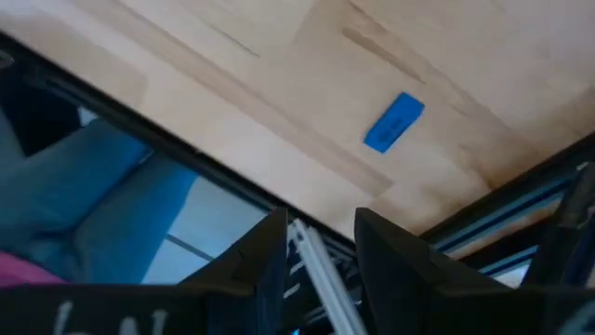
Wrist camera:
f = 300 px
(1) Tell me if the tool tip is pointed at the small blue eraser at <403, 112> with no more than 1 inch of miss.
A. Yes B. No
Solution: B
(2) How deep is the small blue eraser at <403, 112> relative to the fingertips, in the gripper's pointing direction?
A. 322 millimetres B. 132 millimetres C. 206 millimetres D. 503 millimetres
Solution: B
